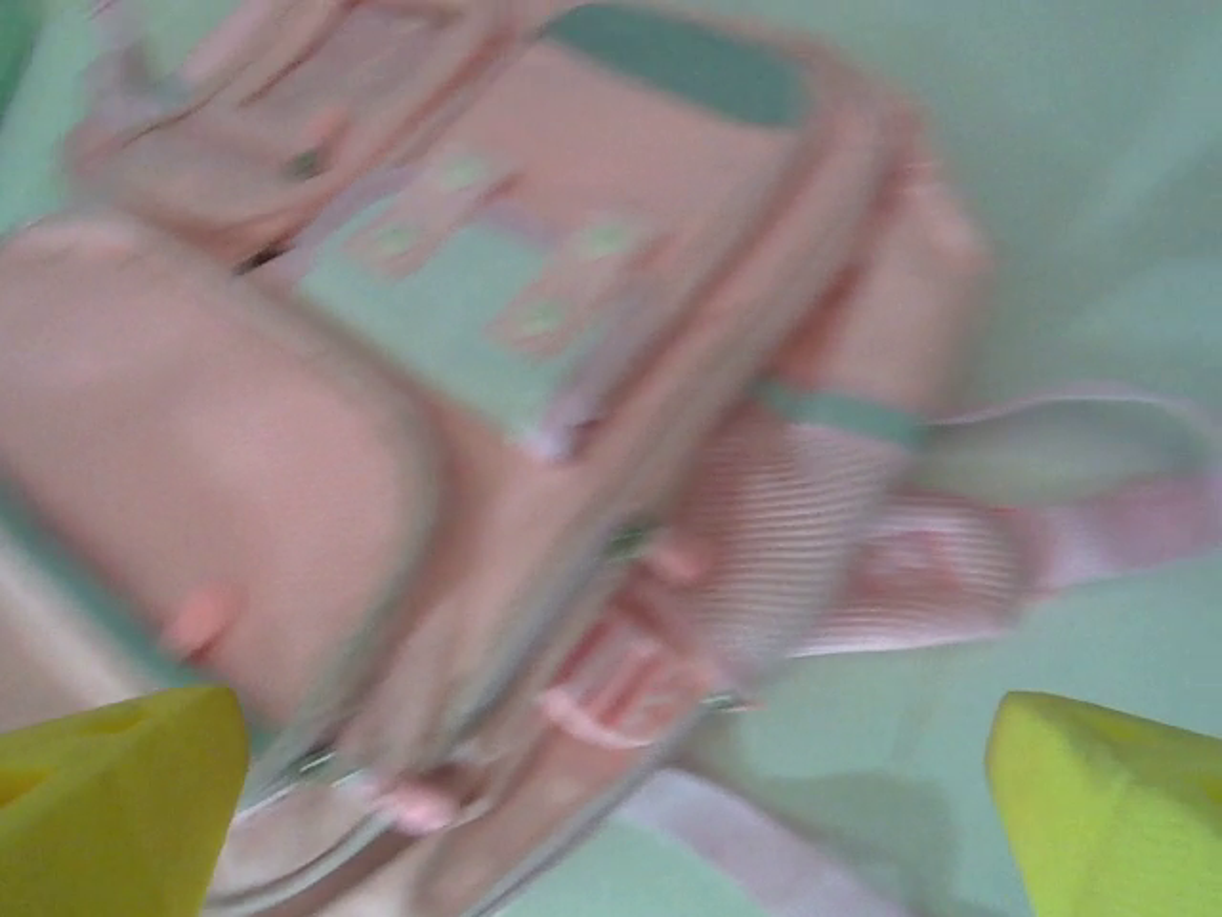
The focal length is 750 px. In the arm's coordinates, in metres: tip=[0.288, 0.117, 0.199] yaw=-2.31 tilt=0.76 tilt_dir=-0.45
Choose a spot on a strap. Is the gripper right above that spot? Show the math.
Strap: at (791, 877)
Spot straight below the gripper: (732, 690)
Error right in the image ≈ 0.011 m
Error up in the image ≈ -0.061 m
Image right, in the arm's axes = (cos(yaw), sin(yaw)) = (cos(-2.31), sin(-2.31)) = (-0.674, -0.739)
Image up, in the arm's axes = (-sin(yaw), cos(yaw)) = (0.739, -0.674)
Move = error right × image right + error up × image up = 0.011 × (-0.674, -0.739) + (-0.061) × (0.739, -0.674) = (-0.052, 0.033) m
Goal = tip + move = (0.288, 0.117) + (-0.052, 0.033) = (0.236, 0.150) m
Distance to move = √((-0.052)² + 0.033²) = 0.062 m
Lined up (within 0.02 m)? 0.062 ≥ 0.02, so no
